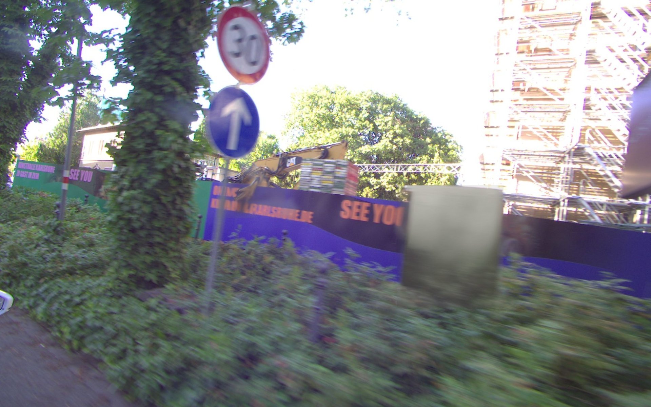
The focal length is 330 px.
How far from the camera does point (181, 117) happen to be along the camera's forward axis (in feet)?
12.5

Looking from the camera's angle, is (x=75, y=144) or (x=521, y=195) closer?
(x=521, y=195)

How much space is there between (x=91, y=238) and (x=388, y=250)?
16.4 ft

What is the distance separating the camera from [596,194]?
1577 cm

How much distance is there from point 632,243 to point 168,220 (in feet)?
21.8

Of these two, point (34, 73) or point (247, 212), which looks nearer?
point (247, 212)

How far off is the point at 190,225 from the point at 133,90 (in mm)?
1514

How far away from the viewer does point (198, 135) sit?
454 centimetres

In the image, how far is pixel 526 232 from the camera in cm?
550

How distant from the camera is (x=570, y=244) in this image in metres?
5.31

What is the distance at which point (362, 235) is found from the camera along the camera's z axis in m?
6.48

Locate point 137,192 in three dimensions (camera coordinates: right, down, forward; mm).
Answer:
(-1980, -207, 3489)

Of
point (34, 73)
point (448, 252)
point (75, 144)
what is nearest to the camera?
point (448, 252)

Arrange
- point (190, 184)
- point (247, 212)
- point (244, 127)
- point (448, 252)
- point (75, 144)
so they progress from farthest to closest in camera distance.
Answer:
1. point (75, 144)
2. point (247, 212)
3. point (448, 252)
4. point (190, 184)
5. point (244, 127)

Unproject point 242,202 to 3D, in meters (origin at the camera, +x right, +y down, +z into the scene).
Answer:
(-1.98, -0.22, 7.84)

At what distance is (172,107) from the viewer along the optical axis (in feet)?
12.2

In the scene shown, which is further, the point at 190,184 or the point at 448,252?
the point at 448,252

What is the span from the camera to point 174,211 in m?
3.76

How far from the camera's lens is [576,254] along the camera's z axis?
527 centimetres

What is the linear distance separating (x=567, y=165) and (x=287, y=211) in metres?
13.0

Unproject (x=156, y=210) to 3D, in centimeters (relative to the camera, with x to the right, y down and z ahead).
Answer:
(-183, -2, 359)

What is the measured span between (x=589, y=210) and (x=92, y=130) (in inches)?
2389

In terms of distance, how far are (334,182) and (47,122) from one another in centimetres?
950
